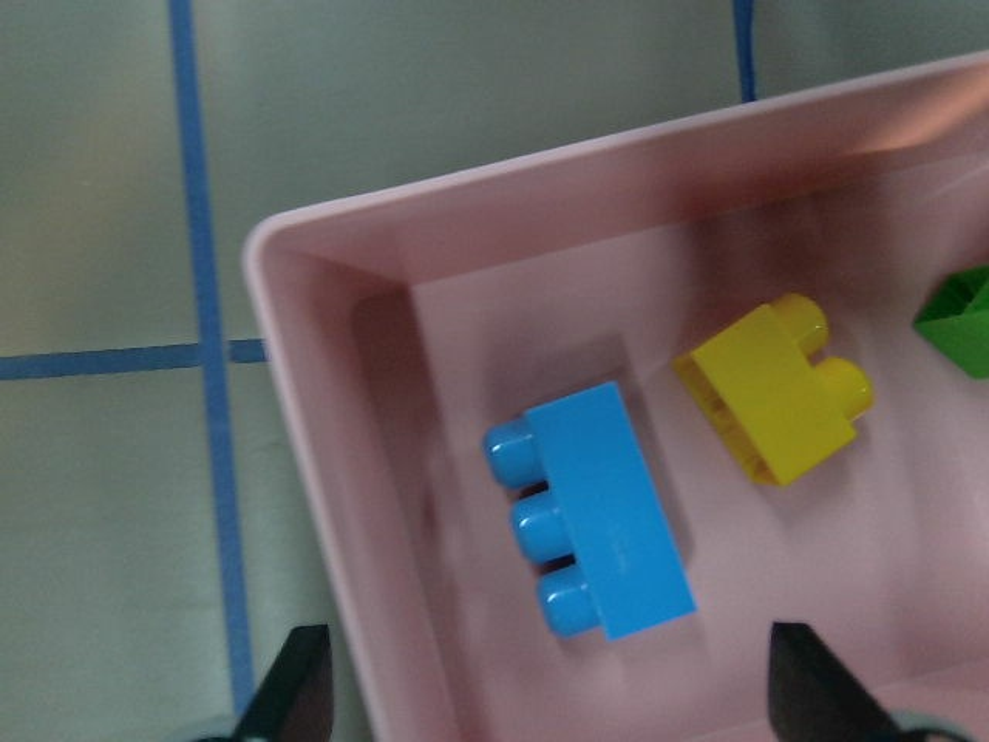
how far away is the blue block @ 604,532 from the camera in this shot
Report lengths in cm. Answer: around 27.8cm
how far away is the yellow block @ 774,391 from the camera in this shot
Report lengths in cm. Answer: around 28.0cm
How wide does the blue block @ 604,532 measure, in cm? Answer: around 5.8cm
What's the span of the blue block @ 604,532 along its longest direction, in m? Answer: around 0.095m
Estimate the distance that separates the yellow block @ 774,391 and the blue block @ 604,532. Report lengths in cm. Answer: around 8.6cm
